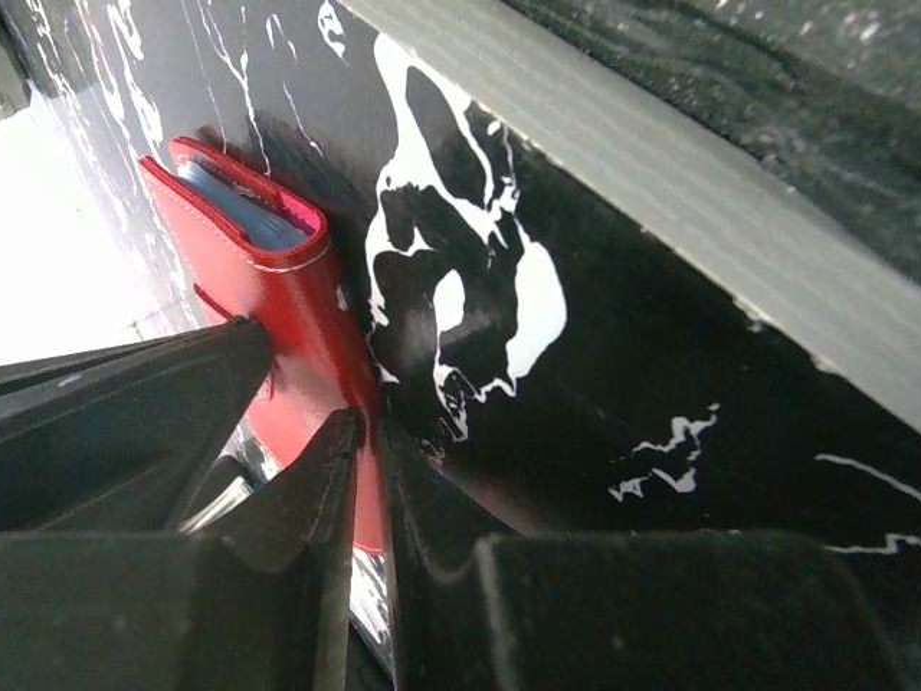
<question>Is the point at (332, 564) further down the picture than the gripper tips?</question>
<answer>Yes.</answer>
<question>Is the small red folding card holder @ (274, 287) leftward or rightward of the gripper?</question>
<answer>Left for the small red folding card holder @ (274, 287).</answer>
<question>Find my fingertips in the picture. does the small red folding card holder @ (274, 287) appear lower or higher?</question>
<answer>The small red folding card holder @ (274, 287) is higher in the picture.</answer>
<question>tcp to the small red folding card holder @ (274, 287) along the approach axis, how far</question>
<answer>About 0.6 cm, forward only.</answer>
